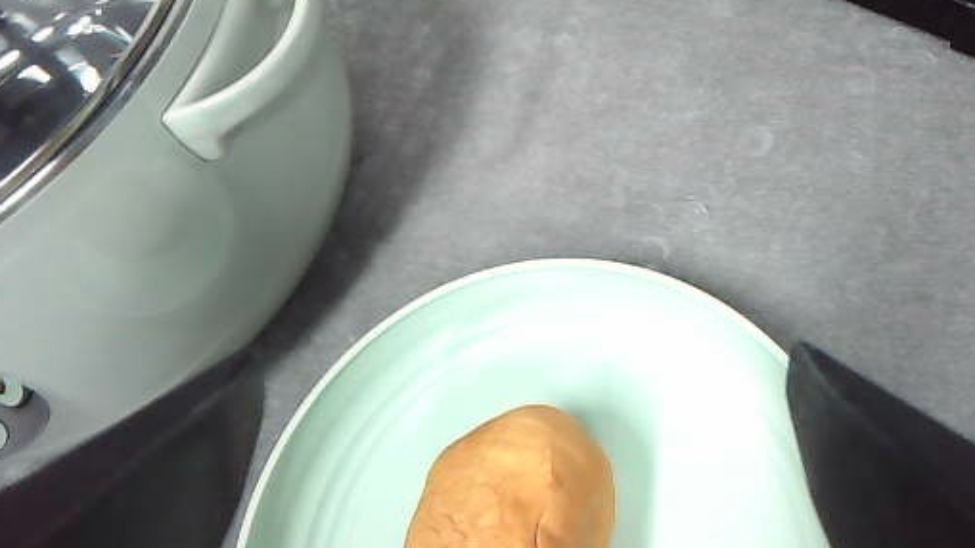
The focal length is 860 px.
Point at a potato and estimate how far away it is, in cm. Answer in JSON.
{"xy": [506, 525], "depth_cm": 23.7}
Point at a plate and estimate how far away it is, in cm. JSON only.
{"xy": [663, 345], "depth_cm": 30.4}
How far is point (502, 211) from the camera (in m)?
0.366
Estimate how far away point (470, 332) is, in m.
0.323
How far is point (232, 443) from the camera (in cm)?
11.1
